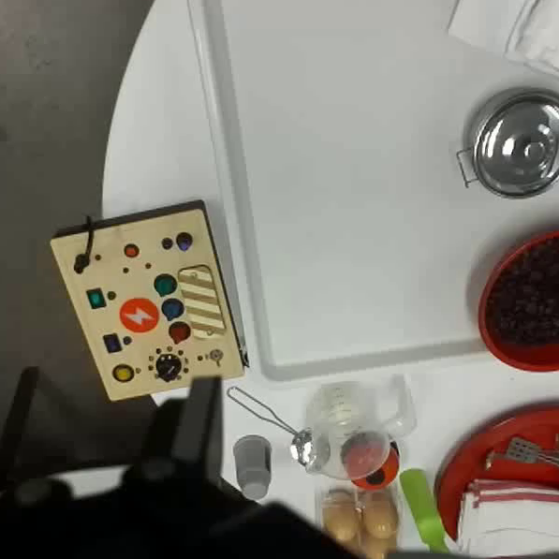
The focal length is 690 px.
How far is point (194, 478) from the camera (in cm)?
11.6
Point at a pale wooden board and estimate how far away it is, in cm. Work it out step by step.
Location: (116, 289)
Edge pixels: (78, 323), (223, 282)
Span in the image = sqrt((223 - 78)**2 + (323 - 282)**2) = 151 px
Physical span ~ 16.0 cm
Depth = focal length * physical span / span in the image = 690 * 16.0 / 151 = 73.1 cm
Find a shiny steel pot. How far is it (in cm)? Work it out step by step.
Location: (524, 145)
Edge pixels: (515, 197), (539, 89)
Span in the image = sqrt((539 - 515)**2 + (197 - 89)**2) = 111 px
Physical span ~ 9.6 cm
Depth = focal length * physical span / span in the image = 690 * 9.6 / 111 = 59.7 cm
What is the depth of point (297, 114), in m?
0.633
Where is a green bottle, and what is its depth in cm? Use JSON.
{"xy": [421, 505], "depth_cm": 81.6}
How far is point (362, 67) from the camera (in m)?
0.613
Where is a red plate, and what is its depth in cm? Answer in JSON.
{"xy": [471, 455], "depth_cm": 82.3}
